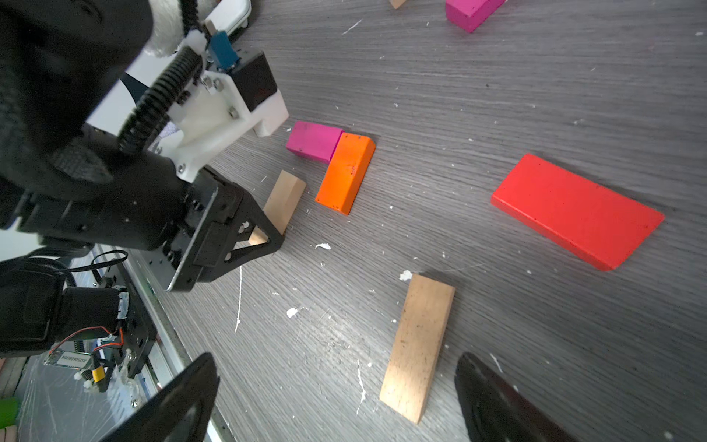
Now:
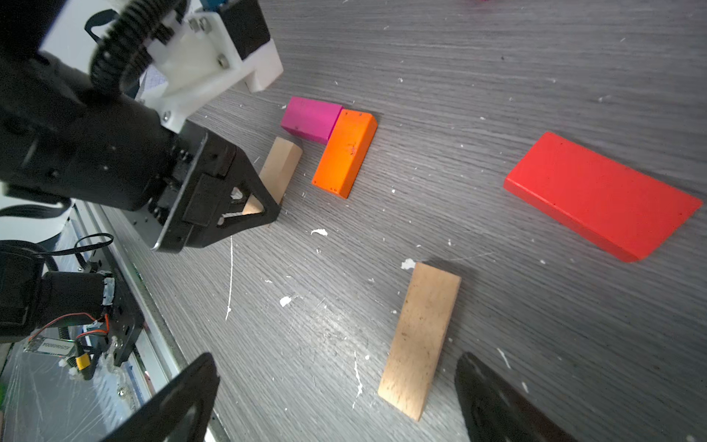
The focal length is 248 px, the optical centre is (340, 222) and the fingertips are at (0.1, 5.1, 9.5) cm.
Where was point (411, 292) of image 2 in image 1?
[408, 302]
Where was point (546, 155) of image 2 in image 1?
[527, 175]
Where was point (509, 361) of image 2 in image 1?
[501, 365]
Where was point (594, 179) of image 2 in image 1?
[571, 196]
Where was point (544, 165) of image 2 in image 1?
[525, 184]
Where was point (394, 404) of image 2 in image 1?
[395, 409]
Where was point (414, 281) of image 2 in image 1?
[411, 291]
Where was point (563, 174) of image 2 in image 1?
[542, 192]
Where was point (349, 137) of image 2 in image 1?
[349, 158]
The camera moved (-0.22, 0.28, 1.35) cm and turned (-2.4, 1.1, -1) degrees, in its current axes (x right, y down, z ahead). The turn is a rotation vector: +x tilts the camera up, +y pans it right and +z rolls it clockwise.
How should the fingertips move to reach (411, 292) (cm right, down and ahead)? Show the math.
Same point in image 1: (408, 302)
Lens distortion: small
With the camera's turn undone = (408, 302) rotated by (2.4, -1.1, 1) degrees = (401, 291)
Shift in x = 401 - 411 = -10 px
Pixels from centre = 401 - 340 = 61 px
Depth = (focal length · move right - pixels from centre · move ahead) / shift = (248 · (-0.22) - 61 · 1.35) / (-10) = (-54.56 - 82.35) / (-10) = -136.91 / (-10) = 13.7 cm
Right of the camera ≈ 3.9 cm
Down from the camera ≈ 3.6 cm
Offset = (right, down, depth) - fingertips = (3.9, 3.6, 13.7) - (0.1, 5.1, 9.5) = (3.8, -1.5, 4.2) cm
Between the fingers? no
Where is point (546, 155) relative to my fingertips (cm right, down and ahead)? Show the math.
Same point in image 1: (527, 175)
Lens distortion: small
With the camera's turn undone = (527, 175) rotated by (2.4, -1.1, 1) degrees = (522, 168)
Shift in x = 522 - 546 = -24 px
Pixels from centre = 522 - 340 = 182 px
Depth = (focal length · move right - pixels from centre · move ahead) / shift = (248 · (-0.22) - 182 · 1.35) / (-24) = (-54.56 - 245.7) / (-24) = -300.26 / (-24) = 12.5 cm
Right of the camera ≈ 10.4 cm
Down from the camera ≈ -3.2 cm
Offset = (right, down, depth) - fingertips = (10.4, -3.2, 12.5) - (0.1, 5.1, 9.5) = (10.3, -8.3, 3.0) cm
Between the fingers? no
